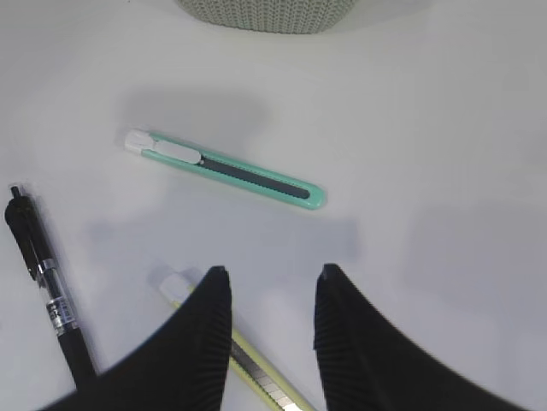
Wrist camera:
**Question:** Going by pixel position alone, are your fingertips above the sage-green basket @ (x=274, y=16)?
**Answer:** No

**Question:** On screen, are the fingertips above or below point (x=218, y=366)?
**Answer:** Above

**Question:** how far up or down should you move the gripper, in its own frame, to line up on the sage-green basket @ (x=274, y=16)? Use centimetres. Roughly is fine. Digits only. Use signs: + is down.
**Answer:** -6

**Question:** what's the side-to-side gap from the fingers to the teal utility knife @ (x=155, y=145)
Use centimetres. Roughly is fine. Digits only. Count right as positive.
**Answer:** -7

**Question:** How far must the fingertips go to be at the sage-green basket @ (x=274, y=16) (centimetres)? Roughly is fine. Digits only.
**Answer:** 20

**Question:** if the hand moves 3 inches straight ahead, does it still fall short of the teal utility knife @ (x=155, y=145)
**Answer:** Yes

